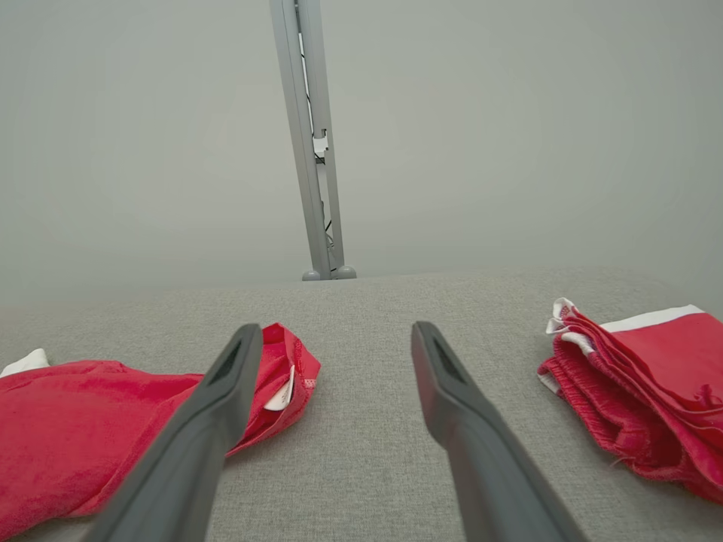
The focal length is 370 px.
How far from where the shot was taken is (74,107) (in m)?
0.614

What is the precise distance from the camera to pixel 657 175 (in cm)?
68.0

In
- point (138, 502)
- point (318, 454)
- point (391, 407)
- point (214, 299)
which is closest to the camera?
point (138, 502)

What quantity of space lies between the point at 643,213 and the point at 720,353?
0.553 m

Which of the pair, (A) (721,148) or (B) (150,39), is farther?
(A) (721,148)

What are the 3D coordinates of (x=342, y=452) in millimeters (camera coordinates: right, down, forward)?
(-12, 116, 228)

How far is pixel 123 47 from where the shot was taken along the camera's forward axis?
57.9cm

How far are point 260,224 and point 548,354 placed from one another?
559mm

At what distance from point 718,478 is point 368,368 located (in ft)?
0.666

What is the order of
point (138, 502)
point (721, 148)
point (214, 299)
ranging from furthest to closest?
point (721, 148)
point (214, 299)
point (138, 502)

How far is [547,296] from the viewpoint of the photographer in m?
0.392

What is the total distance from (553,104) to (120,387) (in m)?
0.703

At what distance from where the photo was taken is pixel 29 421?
7.74 inches

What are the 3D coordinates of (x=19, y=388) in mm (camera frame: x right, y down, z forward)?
(-229, 78, 222)

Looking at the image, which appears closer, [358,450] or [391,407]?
[358,450]

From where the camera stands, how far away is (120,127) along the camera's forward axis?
0.631 m

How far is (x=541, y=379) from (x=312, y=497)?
0.603 ft

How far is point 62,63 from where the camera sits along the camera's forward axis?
583 mm

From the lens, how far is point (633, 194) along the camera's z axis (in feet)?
2.283

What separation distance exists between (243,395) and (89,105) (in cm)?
75.6

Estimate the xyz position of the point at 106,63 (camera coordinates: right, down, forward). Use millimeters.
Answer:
(-412, -337, 587)

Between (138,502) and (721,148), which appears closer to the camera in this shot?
(138,502)

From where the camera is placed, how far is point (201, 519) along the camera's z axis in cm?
6.0
